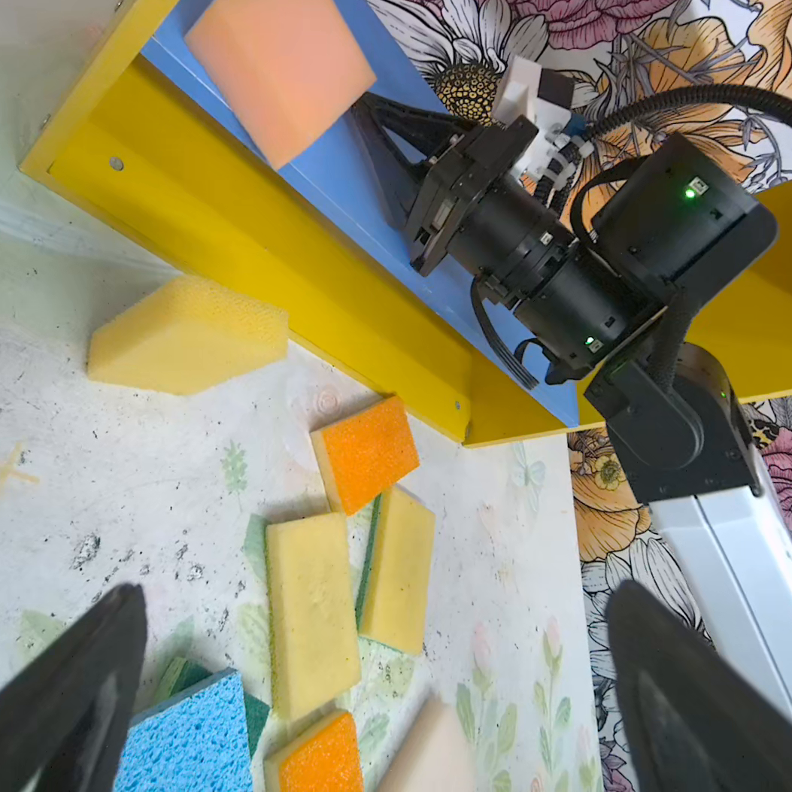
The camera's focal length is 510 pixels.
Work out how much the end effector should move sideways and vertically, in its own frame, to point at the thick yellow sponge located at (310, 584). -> left by 1.9 inches, then down by 9.3 inches
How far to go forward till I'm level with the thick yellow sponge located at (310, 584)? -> roughly 7.5 inches
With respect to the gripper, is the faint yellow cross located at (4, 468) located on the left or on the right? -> left
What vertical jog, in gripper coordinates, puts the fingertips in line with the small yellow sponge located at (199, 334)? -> down by 1.2 inches
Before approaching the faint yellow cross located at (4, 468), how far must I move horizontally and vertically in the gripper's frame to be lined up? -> left by 7.6 inches, then down by 3.7 inches
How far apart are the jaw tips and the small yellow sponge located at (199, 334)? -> roughly 7.4 inches
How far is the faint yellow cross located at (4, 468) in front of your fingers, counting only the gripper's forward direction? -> roughly 5.8 inches
